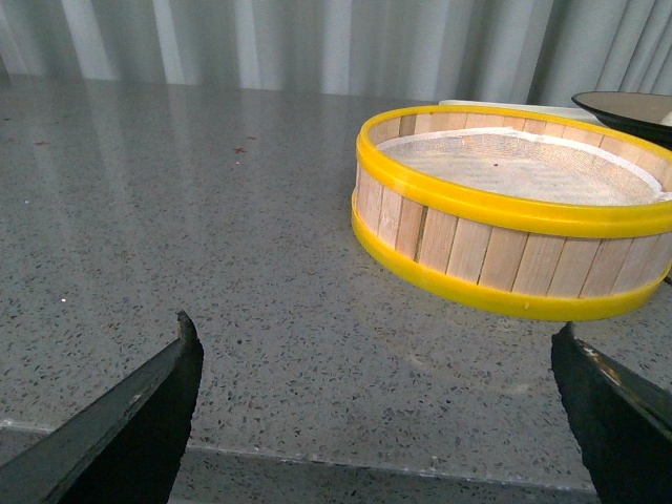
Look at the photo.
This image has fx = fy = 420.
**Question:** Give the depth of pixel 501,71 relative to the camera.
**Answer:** Roughly 27.5 inches.

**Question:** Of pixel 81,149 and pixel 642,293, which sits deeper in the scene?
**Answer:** Pixel 81,149.

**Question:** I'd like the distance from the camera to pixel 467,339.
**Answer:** Roughly 8.4 inches.

